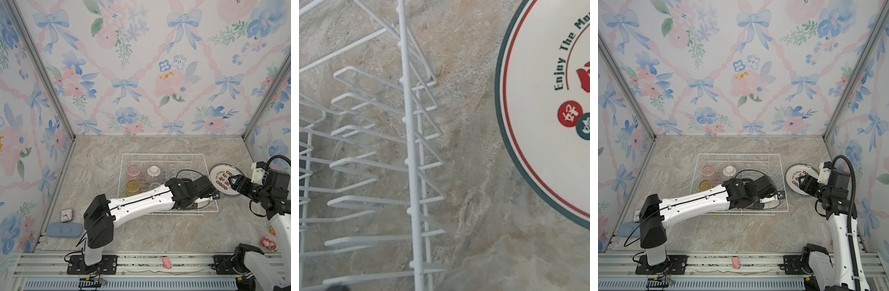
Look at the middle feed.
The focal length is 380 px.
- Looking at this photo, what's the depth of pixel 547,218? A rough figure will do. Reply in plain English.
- The depth of pixel 547,218 is 0.29m.
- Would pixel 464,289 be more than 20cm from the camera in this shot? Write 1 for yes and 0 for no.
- 1
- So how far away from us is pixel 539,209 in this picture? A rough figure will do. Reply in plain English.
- The camera sees pixel 539,209 at a depth of 0.30m.
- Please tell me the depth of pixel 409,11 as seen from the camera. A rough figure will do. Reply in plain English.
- Pixel 409,11 has a depth from the camera of 0.41m.
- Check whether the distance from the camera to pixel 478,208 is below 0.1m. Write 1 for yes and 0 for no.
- 0
